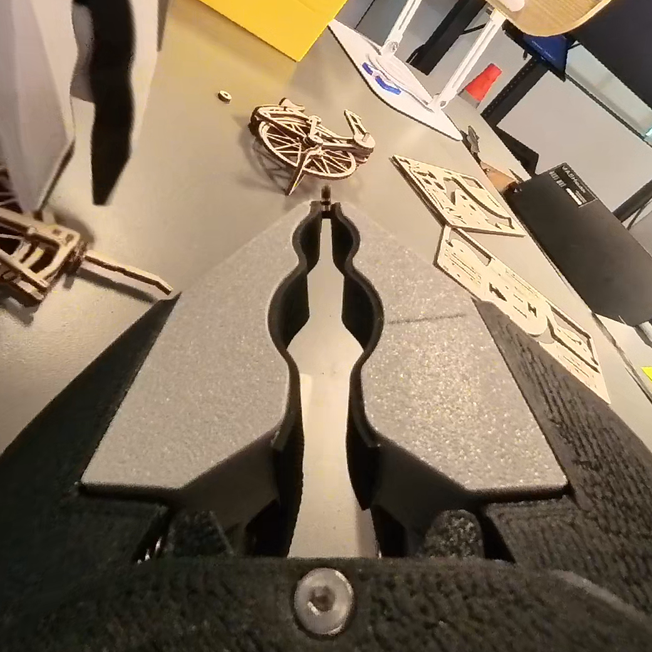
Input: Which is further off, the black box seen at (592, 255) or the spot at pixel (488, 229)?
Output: The black box seen at (592, 255).
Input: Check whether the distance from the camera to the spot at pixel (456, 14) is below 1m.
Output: No.
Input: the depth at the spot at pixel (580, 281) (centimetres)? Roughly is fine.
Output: 60cm.
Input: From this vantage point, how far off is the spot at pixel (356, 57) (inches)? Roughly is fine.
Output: 23in.
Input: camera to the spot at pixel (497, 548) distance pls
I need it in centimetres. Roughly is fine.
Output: 6cm.
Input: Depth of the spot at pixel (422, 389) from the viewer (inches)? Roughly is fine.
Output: 3in.
